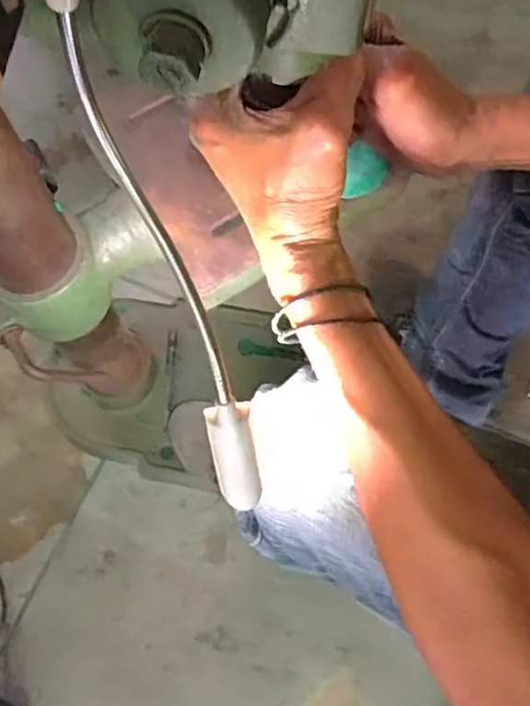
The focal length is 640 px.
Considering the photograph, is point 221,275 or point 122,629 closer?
point 221,275

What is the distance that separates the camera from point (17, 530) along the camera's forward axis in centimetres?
89.8

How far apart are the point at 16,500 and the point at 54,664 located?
0.715 feet

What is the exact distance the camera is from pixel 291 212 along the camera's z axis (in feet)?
1.004

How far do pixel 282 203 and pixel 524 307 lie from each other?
1.573 feet

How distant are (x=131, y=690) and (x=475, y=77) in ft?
3.476

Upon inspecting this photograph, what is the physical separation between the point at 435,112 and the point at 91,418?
27.04 inches

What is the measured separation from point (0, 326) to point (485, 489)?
0.448 meters

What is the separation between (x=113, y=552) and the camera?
35.41 inches

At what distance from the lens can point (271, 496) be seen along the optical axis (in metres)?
0.348

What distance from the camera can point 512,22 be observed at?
1168 millimetres

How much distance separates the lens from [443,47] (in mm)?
1170

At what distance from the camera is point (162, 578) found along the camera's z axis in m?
0.893

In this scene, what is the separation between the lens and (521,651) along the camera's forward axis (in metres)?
0.257

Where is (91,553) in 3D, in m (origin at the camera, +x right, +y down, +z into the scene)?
(-0.239, 0.273, 0.897)

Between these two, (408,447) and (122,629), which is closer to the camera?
(408,447)

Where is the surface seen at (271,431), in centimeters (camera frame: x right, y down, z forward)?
(0.4, 4.3, 35.9)

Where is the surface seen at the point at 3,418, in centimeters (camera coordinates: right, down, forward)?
(-39.1, 9.6, 95.0)

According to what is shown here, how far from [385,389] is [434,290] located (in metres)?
0.469

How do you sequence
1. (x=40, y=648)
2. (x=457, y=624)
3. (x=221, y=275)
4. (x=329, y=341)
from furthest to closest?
(x=40, y=648)
(x=221, y=275)
(x=329, y=341)
(x=457, y=624)

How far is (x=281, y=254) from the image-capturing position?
31.3 centimetres

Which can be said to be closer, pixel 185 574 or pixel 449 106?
pixel 449 106

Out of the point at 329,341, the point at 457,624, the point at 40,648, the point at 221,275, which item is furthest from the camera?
the point at 40,648
